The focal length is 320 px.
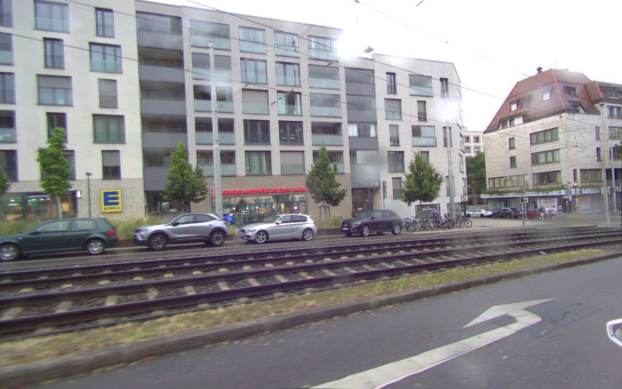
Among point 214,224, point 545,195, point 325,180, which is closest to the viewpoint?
point 214,224

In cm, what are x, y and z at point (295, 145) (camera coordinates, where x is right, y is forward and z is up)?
(-176, 3199, 499)

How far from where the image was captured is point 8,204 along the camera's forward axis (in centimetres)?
6415

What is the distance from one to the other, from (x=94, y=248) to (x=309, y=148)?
22.6 m

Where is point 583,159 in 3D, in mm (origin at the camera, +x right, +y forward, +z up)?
(41196, 48712, 5499)

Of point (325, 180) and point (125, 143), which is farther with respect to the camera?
point (125, 143)

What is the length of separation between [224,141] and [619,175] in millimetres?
62112

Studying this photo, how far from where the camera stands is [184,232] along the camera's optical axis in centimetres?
1425

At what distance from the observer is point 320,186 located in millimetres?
24025

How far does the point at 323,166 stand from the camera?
25.2 m

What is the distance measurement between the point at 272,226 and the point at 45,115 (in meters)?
22.3

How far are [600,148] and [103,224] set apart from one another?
65.8m

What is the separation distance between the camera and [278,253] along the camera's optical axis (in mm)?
10878

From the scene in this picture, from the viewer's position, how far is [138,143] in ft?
89.3

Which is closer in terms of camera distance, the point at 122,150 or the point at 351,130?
the point at 122,150

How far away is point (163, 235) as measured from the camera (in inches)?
543

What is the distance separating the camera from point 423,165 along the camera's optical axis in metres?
27.8

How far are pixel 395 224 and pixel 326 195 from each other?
6290 millimetres

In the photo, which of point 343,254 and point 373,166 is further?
point 373,166

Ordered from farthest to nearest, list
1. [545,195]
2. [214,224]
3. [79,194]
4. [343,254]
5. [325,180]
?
[545,195] > [79,194] > [325,180] > [214,224] > [343,254]

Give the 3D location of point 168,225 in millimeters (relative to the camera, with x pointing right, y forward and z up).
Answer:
(-6286, 13893, -1201)

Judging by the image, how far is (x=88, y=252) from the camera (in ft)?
40.1

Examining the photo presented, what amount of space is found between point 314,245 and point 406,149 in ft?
91.3
